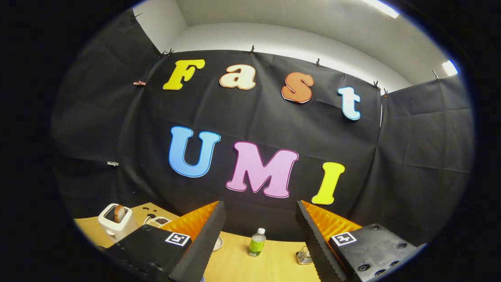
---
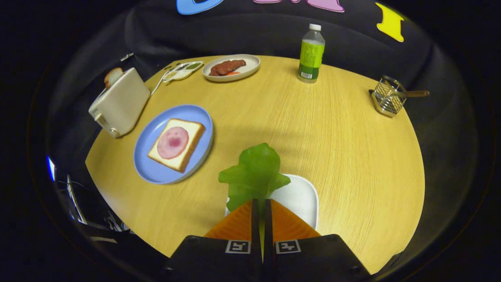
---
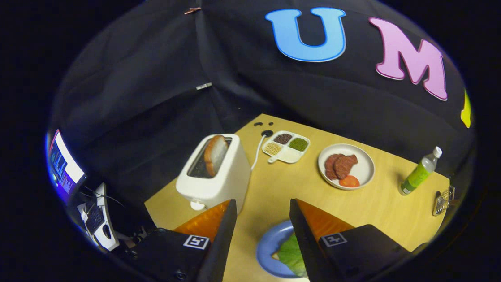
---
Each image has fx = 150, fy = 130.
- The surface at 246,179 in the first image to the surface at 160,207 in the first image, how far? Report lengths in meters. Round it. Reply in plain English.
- 0.70 metres
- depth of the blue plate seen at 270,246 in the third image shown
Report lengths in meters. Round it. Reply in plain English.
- Somewhere near 0.26 metres.
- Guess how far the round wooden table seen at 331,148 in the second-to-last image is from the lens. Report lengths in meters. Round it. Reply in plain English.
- The camera is 0.25 metres from the round wooden table seen at 331,148 in the second-to-last image.
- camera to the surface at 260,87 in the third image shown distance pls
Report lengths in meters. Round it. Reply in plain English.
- Close to 0.74 metres.
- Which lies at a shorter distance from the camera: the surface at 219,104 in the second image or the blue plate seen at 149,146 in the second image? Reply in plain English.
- That's the blue plate seen at 149,146 in the second image.
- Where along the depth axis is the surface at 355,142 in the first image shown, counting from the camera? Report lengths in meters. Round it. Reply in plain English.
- The surface at 355,142 in the first image shown sits about 0.76 metres away.
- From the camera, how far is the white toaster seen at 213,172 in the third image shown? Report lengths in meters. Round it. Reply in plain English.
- It's roughly 0.30 metres from the lens.
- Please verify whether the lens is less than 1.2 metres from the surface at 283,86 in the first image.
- yes
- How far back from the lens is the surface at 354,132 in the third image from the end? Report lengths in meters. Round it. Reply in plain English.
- About 0.77 metres.
